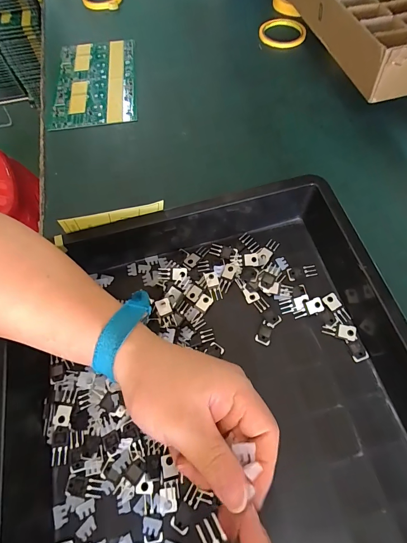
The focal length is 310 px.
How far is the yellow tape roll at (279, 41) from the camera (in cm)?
63.7
